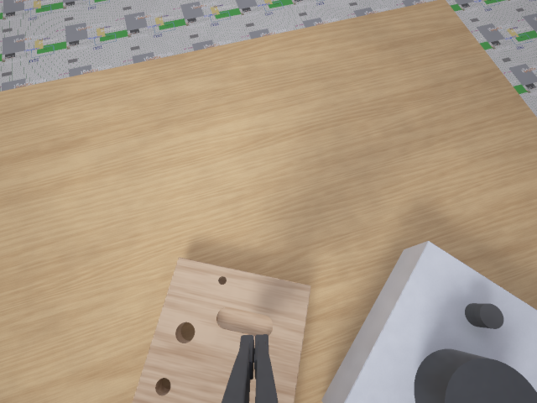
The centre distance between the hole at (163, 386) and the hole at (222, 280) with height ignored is 0.074 m.
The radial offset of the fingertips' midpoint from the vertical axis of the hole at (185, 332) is 0.048 m.
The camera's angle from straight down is 20°.
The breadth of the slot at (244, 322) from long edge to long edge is 0.014 m.
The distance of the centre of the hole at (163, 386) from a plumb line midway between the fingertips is 0.064 m.
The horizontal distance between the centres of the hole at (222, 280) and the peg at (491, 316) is 0.166 m.
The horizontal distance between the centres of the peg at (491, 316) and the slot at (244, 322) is 0.148 m.
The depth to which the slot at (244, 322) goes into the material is 0.003 m.
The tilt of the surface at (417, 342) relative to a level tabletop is 0°.
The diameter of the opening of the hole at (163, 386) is 0.010 m.
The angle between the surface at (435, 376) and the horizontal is 90°.
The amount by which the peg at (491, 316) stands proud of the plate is 0.013 m.
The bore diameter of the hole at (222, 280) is 0.006 m.
